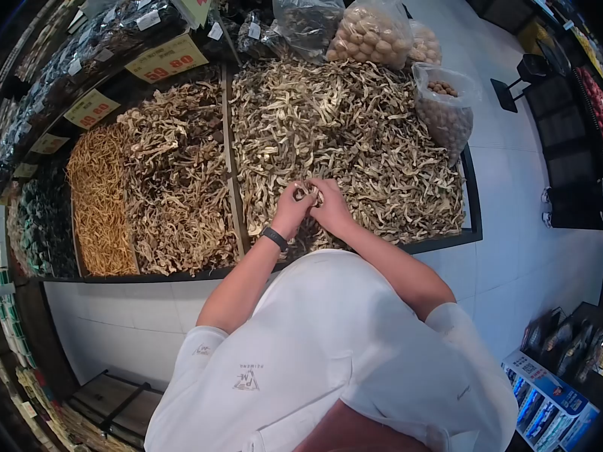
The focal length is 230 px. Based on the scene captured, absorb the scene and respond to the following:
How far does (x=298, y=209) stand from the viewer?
50.5 cm

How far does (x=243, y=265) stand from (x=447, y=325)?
37.6cm

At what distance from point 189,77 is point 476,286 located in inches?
89.96

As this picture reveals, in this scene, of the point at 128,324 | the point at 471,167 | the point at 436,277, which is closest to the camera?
the point at 436,277

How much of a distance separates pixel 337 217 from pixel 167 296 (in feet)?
5.775

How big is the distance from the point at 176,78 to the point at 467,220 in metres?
1.081

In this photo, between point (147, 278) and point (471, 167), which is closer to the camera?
point (471, 167)

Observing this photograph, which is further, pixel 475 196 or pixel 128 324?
pixel 128 324

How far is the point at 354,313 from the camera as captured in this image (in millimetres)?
289

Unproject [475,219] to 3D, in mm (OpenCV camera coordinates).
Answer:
(579, -24, 612)

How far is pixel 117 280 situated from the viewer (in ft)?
2.299

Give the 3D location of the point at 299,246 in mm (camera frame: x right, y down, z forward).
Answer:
(-6, 59, 668)

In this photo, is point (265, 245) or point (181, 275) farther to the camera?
point (181, 275)

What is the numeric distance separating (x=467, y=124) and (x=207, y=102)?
771mm

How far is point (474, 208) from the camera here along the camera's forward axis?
609mm

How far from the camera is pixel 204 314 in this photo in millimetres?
373

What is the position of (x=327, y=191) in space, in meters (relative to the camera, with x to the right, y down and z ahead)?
(0.059, -0.077, 0.512)

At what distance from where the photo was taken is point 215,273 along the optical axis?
2.120 ft

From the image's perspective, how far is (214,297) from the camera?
0.391 metres

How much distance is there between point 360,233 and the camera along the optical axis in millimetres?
463

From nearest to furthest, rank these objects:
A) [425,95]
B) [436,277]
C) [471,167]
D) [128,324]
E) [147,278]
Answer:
[436,277], [425,95], [471,167], [147,278], [128,324]

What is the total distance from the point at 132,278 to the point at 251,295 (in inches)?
24.11

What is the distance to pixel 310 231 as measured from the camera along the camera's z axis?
64.1 cm
